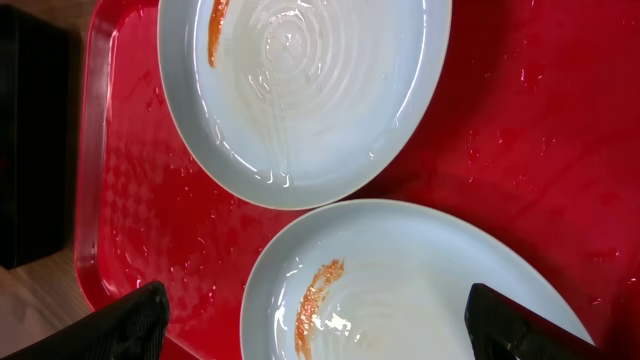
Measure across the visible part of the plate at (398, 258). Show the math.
Physical size ≈ 15.3 cm
Edge pixels: (249, 280), (543, 278)
Size in the image = sqrt((543 - 249)^2 + (280 - 278)^2) = 294 px
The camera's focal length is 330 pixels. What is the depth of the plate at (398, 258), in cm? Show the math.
Distance = focal length * physical size / size in the image = 330 * 15.3 / 294 = 17.2 cm
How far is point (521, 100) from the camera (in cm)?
14.5
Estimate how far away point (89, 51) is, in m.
0.285
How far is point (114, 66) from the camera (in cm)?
29.0
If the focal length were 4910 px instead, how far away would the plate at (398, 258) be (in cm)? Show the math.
Distance = focal length * physical size / size in the image = 4910 * 15.3 / 294 = 255.5 cm
